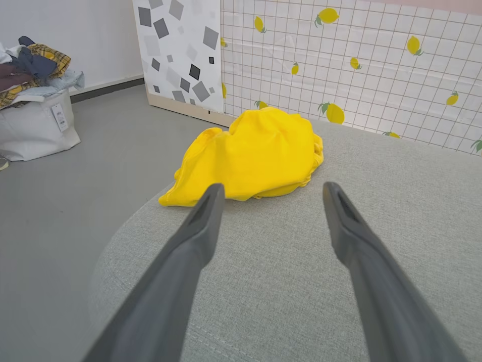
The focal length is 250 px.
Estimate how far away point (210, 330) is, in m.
0.214
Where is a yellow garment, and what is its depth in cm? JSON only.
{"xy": [261, 157], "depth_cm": 29.2}
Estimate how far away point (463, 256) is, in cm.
25.4
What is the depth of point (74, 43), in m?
1.339
